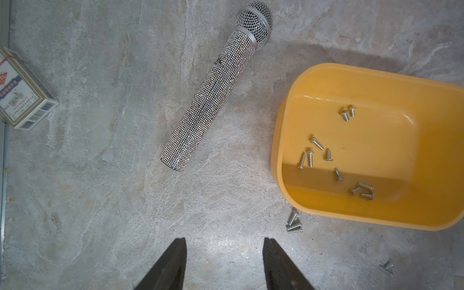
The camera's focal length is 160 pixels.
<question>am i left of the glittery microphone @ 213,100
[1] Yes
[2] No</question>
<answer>2</answer>
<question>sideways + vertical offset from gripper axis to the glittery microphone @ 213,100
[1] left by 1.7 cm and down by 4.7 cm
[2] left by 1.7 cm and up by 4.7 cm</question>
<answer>2</answer>
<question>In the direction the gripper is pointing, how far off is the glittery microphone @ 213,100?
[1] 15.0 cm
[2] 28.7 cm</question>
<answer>1</answer>
